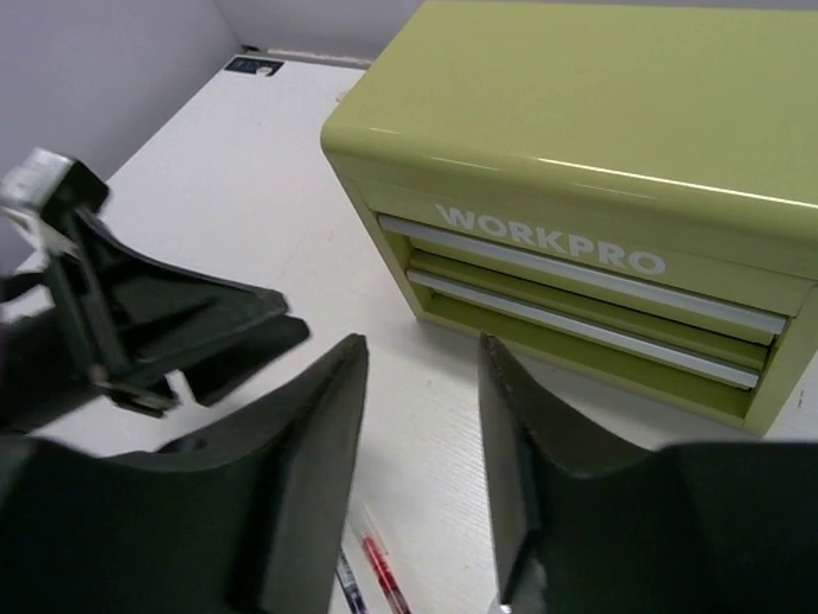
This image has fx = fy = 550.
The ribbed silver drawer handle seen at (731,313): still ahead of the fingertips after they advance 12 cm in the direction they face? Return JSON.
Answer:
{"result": false}
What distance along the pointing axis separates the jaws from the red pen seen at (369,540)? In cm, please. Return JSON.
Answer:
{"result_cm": 2.1}
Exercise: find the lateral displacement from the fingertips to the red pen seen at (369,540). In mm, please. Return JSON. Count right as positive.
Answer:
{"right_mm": -47}
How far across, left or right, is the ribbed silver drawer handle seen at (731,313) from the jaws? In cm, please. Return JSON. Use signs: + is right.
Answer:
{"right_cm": 14.8}
